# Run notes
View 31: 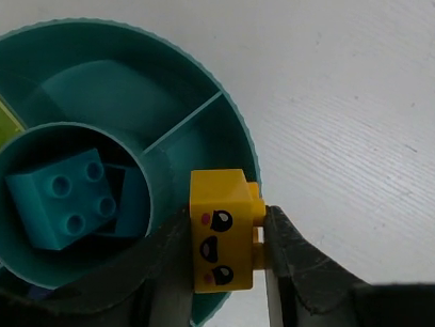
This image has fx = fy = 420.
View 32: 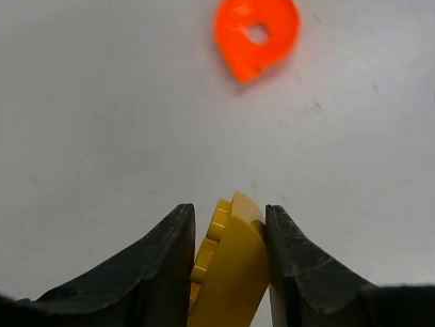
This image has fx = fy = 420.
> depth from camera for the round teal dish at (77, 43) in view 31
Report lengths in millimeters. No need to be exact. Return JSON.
{"estimate_mm": 205}
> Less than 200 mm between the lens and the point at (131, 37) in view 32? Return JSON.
{"estimate": false}
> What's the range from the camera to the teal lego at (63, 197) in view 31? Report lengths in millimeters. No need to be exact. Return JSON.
{"estimate_mm": 159}
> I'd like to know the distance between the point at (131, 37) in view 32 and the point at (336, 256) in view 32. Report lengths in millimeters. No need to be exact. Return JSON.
{"estimate_mm": 177}
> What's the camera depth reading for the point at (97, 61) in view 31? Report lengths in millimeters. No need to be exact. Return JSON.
{"estimate_mm": 239}
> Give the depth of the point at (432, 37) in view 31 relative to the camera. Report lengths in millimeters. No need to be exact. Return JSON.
{"estimate_mm": 275}
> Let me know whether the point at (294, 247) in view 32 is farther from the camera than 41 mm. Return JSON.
{"estimate": true}
